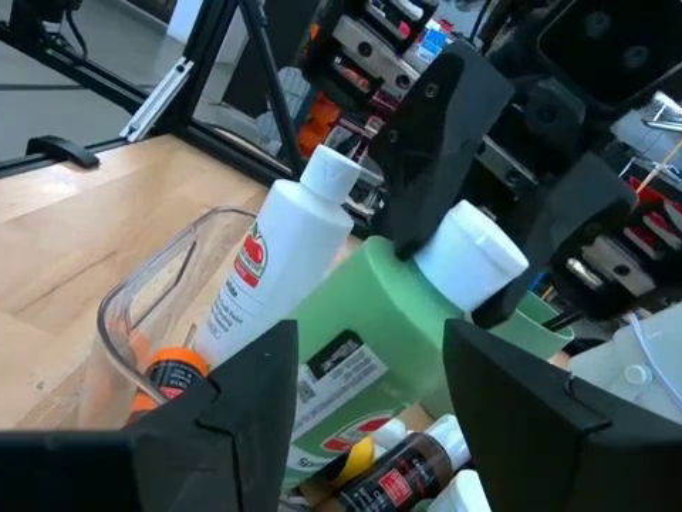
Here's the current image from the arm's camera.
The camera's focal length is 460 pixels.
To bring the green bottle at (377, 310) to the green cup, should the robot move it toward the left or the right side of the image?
right
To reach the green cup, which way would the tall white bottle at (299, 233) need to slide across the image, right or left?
right
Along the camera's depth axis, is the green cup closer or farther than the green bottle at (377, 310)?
farther
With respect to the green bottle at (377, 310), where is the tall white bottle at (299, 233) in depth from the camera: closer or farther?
farther
